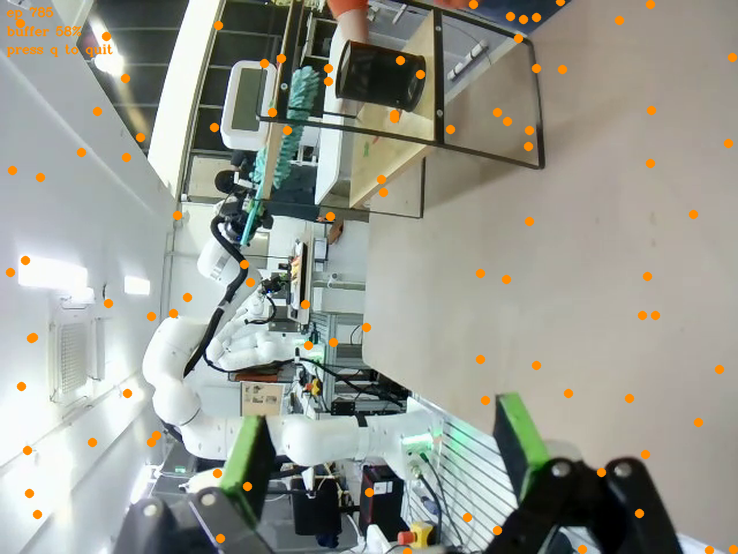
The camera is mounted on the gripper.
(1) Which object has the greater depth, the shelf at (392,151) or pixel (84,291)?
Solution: Pixel (84,291)
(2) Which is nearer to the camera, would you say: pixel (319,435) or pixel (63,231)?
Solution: Pixel (319,435)
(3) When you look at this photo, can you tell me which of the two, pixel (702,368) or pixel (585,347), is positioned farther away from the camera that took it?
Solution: Pixel (585,347)
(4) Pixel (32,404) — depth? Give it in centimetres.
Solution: 188.6 centimeters
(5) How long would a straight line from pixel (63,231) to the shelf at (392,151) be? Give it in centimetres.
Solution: 279.0 centimeters
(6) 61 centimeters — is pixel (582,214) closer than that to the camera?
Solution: Yes
